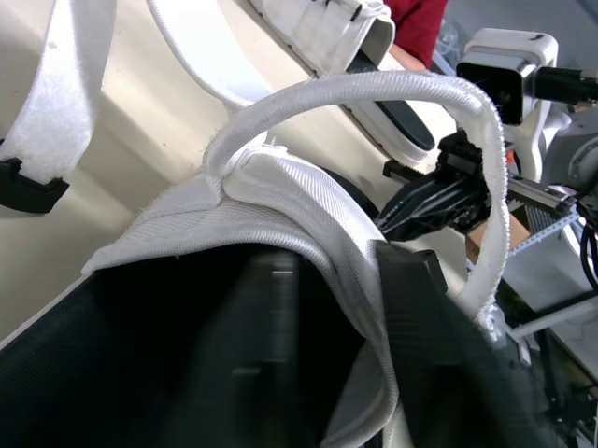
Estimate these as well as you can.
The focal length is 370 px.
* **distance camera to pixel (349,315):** 8.7 centimeters.
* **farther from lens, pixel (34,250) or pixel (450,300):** Pixel (34,250).
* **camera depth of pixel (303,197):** 9.0 centimeters.
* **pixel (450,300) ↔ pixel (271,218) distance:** 4.4 centimeters.
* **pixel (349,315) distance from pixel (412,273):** 1.9 centimeters.
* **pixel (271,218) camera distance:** 8.9 centimeters.
